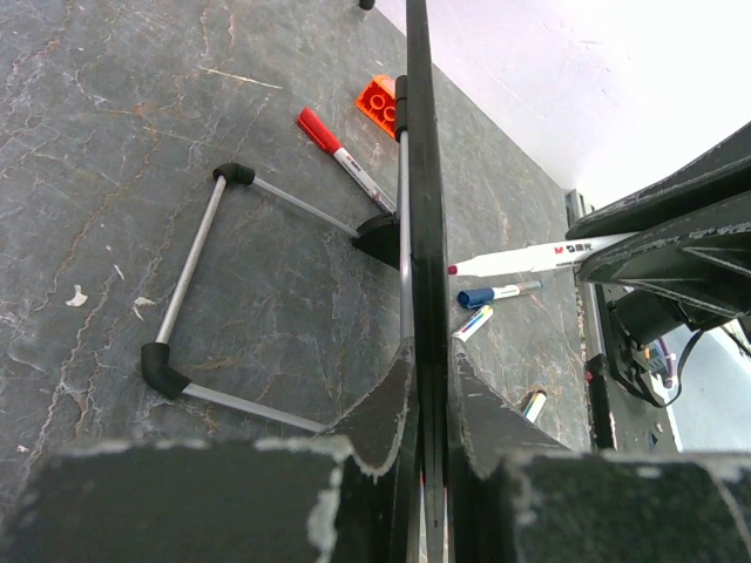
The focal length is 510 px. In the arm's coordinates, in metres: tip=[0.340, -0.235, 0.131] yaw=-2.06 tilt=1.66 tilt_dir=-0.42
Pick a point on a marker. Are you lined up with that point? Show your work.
Marker: at (325, 140)
Where the gripper would land if it went straight down: (257, 491)
Gap right in the picture ≈ -0.021 m (as if seen from straight overhead; perspective puts the point's pixel right of the landing spot)
Gap up in the picture ≈ 0.267 m
Picture right, in the arm's axes = (cos(yaw), sin(yaw)) = (cos(-2.06), sin(-2.06)) = (-0.470, -0.883)
Picture up, in the arm's axes = (-sin(yaw), cos(yaw)) = (0.883, -0.470)
Move = gap right * picture right + gap up * picture up = -0.021 * (-0.470, -0.883) + 0.267 * (0.883, -0.470) = (0.246, -0.107) m
Goal = tip + move = (0.340, -0.235) + (0.246, -0.107) = (0.586, -0.342) m
Distance to move = sqrt(0.246^2 + (-0.107)^2) = 0.268 m
Lined up (within 0.02 m)? 0.268 >= 0.02, so no
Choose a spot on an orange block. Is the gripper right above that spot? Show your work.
Orange block: at (377, 100)
Where the gripper would land if it went straight down: (257, 491)
Gap right in the picture ≈ 0.011 m
Gap up in the picture ≈ 0.369 m
Picture right, in the arm's axes = (cos(yaw), sin(yaw)) = (cos(-2.06), sin(-2.06)) = (-0.470, -0.883)
Picture up, in the arm's axes = (-sin(yaw), cos(yaw)) = (0.883, -0.470)
Move = gap right * picture right + gap up * picture up = 0.011 * (-0.470, -0.883) + 0.369 * (0.883, -0.470) = (0.321, -0.183) m
Goal = tip + move = (0.340, -0.235) + (0.321, -0.183) = (0.661, -0.418) m
Distance to move = sqrt(0.321^2 + (-0.183)^2) = 0.369 m
Lined up (within 0.02 m)? 0.369 >= 0.02, so no
